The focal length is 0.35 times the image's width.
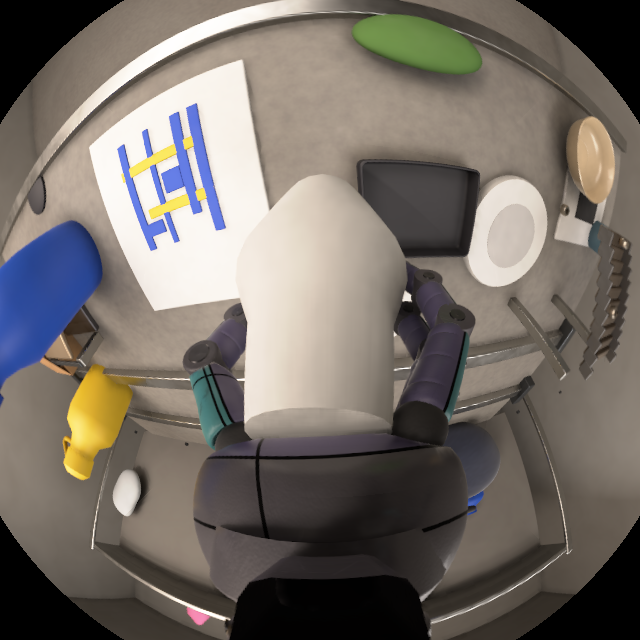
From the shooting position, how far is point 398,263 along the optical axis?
0.06 meters

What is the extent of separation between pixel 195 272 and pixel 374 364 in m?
0.33

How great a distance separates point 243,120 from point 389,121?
159mm

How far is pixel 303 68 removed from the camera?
0.427 feet

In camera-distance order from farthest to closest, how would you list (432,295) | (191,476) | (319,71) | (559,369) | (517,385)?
(191,476) > (517,385) > (559,369) > (319,71) > (432,295)

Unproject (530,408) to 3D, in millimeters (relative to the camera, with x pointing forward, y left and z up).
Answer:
(685, -1004, -422)

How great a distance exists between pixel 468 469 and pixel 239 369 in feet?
2.81

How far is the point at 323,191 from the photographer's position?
0.230 feet

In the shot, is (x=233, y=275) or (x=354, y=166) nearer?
(x=354, y=166)

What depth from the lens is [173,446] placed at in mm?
970

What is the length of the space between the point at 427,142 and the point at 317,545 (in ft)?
1.02

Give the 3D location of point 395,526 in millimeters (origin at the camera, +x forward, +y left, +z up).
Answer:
(20, -10, -27)

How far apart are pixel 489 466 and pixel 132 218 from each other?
3.994ft

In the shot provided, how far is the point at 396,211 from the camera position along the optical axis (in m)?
0.24

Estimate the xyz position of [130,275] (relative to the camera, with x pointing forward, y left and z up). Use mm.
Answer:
(290, 329, 77)

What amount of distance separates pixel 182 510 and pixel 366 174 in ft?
4.67

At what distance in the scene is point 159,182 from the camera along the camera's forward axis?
197 millimetres

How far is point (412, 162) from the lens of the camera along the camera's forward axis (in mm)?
183

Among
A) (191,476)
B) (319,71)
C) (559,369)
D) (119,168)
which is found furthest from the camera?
(191,476)

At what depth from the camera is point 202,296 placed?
321 mm

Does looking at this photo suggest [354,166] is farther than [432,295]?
Yes

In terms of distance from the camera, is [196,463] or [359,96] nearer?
[359,96]

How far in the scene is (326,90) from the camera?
15.0 cm
